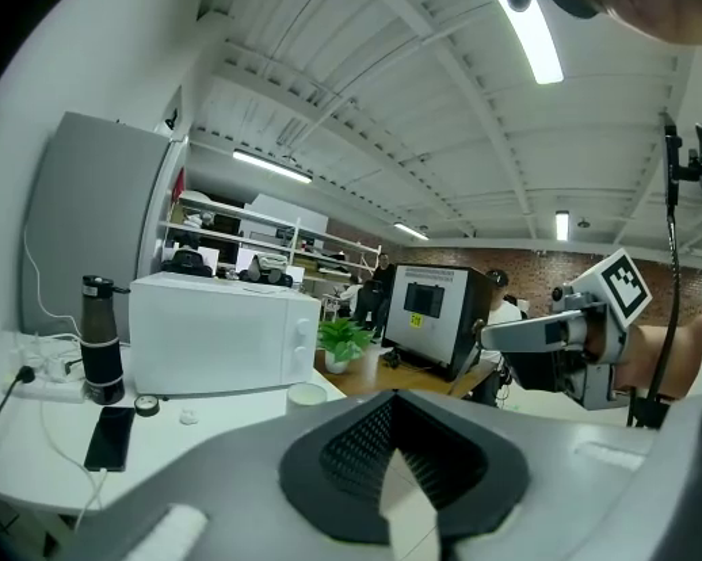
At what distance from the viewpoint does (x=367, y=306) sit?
320.7 centimetres

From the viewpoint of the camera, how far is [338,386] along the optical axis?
633mm

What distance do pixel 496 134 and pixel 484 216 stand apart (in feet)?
8.222

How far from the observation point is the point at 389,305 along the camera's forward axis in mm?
1047

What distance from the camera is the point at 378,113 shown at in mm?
1967

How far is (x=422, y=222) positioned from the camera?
484.9cm

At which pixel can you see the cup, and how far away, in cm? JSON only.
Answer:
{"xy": [309, 396], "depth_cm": 38.6}

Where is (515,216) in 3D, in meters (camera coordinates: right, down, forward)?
(3.058, -1.303, 3.061)

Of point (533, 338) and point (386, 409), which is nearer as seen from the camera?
point (386, 409)

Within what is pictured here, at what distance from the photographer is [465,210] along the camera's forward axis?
3.730 m

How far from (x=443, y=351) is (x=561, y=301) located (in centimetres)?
67.7

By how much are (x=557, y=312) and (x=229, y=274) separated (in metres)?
3.168

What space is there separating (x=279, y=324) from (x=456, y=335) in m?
0.647

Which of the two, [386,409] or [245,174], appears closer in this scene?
[386,409]

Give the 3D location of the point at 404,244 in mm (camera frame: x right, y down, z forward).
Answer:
(1460, -1013, 5501)

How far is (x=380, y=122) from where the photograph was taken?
2.119 metres

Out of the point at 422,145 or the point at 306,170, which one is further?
the point at 306,170

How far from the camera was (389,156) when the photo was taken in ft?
8.955
